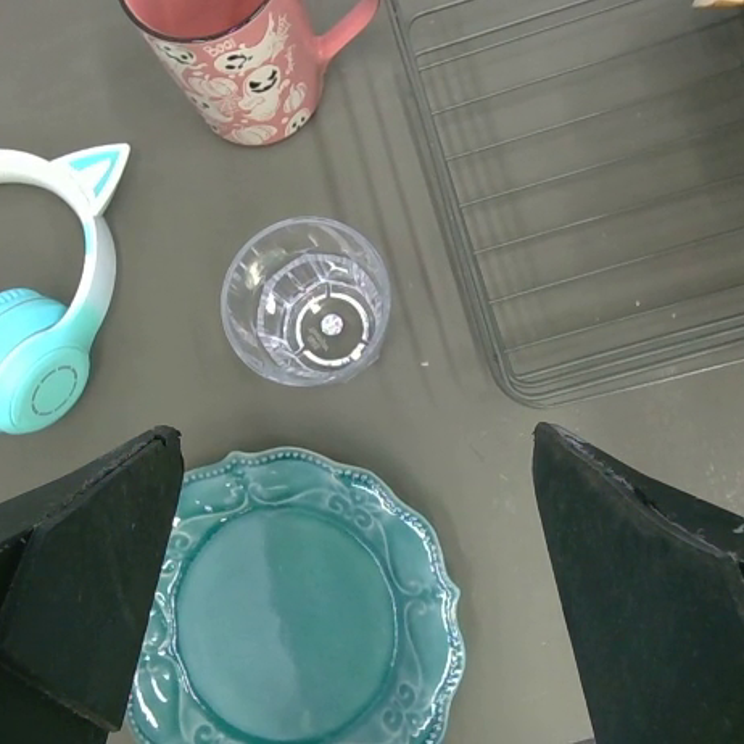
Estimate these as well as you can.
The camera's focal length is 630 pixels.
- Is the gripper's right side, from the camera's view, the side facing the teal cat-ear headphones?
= no
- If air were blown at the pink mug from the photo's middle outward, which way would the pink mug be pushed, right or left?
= left
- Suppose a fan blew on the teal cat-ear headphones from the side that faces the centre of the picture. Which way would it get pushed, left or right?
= left
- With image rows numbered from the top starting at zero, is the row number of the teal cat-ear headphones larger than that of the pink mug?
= yes
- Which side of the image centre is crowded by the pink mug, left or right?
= left
